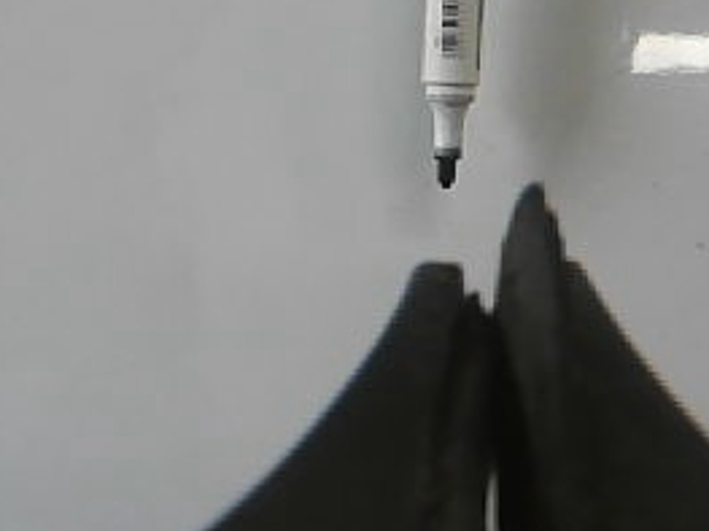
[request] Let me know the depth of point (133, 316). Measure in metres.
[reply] Roughly 0.375 m from the viewpoint.
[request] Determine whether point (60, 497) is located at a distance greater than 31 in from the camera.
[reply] nope
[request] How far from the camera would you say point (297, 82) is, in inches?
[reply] 14.3 in or so.
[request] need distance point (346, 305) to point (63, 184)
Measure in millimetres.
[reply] Somewhere around 85 mm.
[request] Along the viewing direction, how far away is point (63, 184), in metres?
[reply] Point (63, 184) sits about 0.375 m away.
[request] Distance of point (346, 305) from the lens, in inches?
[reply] 14.3 in or so.
